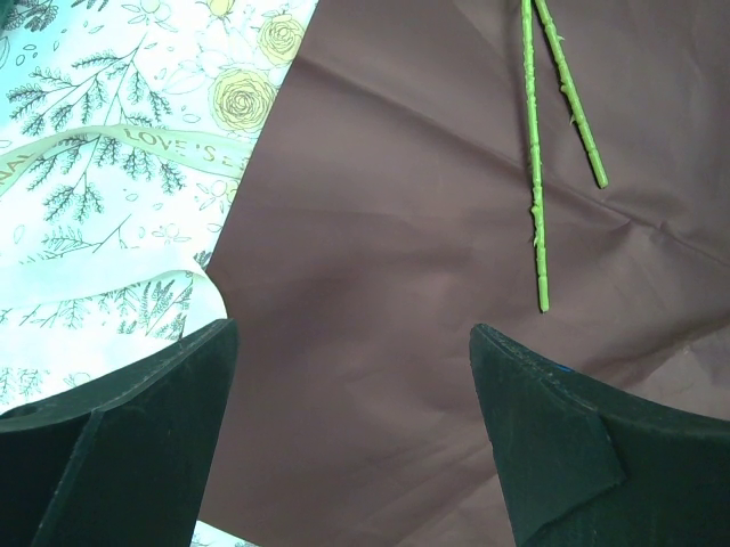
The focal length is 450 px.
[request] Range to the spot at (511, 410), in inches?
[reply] Its depth is about 4.4 inches.
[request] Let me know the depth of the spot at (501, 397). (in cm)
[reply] The spot at (501, 397) sits about 11.9 centimeters away.
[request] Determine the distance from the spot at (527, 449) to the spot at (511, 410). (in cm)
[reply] Approximately 1.2 centimeters.
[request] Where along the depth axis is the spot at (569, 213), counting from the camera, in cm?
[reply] 26.7 centimeters from the camera.
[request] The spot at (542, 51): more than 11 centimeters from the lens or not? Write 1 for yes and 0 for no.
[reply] 1
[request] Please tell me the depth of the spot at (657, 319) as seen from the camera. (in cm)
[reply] 27.7 centimeters or so.
